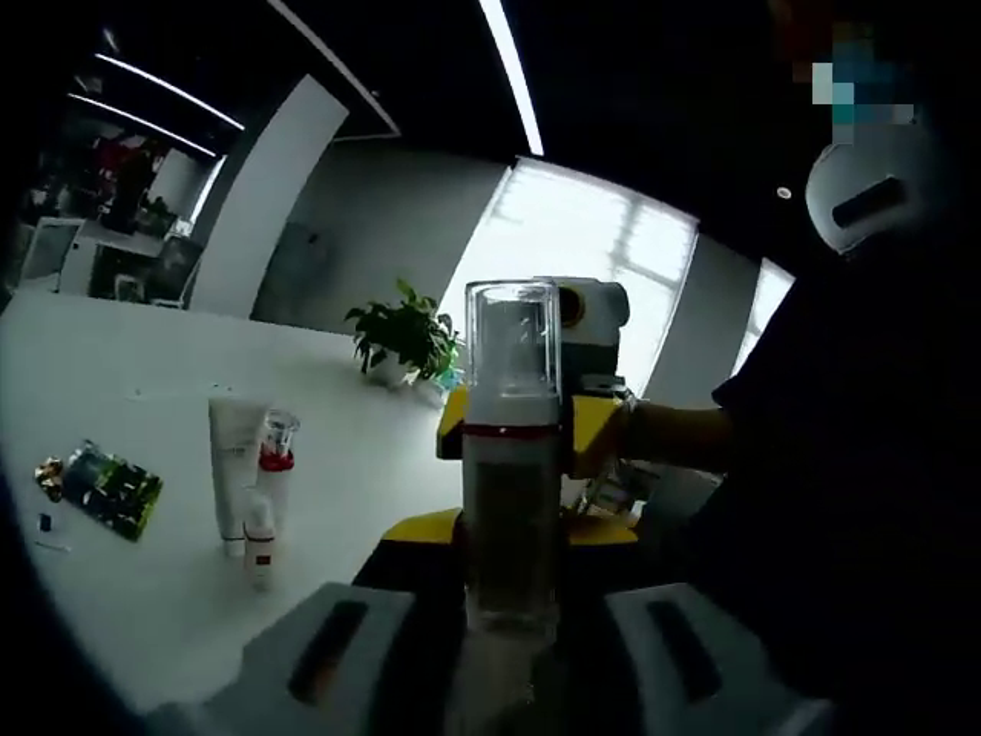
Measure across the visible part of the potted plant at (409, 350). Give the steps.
Physical size: about 32.0 cm
Endpoints: (380, 302), (427, 379)
Size in pixels = sqrt((427 - 380)^2 + (379 - 302)^2) = 90 px
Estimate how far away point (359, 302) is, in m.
2.81
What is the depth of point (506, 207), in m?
2.56
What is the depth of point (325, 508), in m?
0.38
